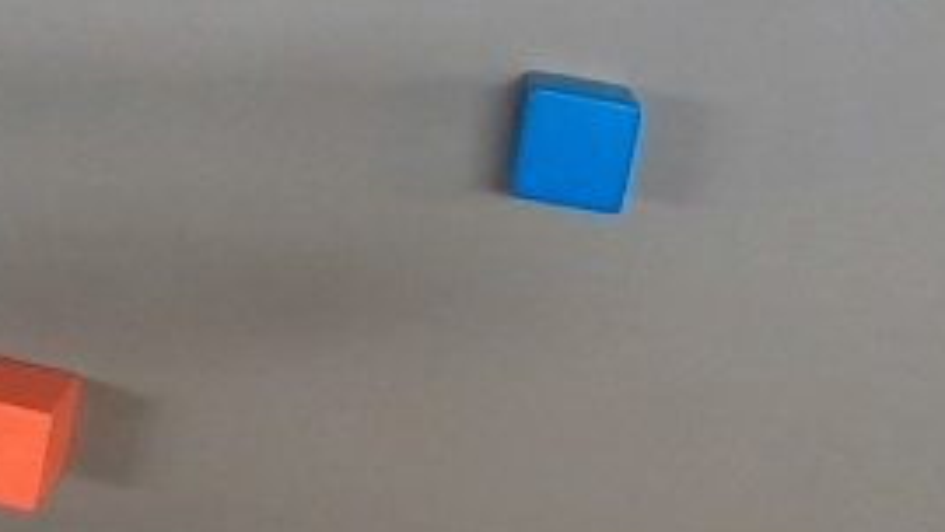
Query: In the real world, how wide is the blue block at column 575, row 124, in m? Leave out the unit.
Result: 0.051
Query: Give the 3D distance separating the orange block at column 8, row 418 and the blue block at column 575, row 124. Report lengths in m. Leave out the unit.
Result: 0.289
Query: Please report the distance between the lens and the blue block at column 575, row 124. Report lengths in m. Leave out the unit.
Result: 0.585
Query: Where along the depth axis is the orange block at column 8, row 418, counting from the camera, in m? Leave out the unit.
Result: 0.613
